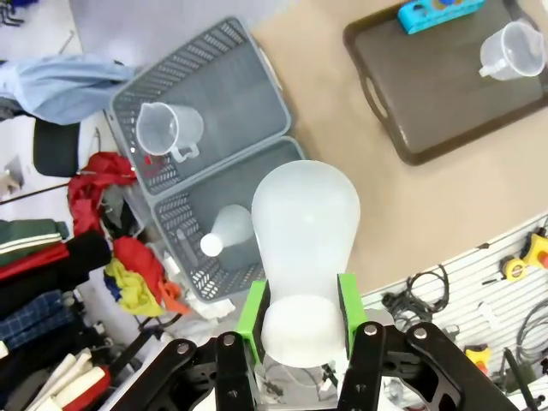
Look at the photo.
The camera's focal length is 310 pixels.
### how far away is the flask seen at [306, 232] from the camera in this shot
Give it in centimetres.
17.5 cm.

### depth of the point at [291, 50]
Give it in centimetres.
54.8 cm.

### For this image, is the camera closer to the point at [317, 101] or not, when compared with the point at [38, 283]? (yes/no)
Yes.

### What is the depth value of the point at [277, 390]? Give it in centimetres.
192.3 cm.

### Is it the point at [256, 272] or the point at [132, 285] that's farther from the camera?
The point at [132, 285].

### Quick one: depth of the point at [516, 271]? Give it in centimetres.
63.2 cm.

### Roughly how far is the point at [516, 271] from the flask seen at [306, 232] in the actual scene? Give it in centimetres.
78.1 cm.

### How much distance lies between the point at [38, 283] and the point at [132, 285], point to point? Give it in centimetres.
64.8 cm.

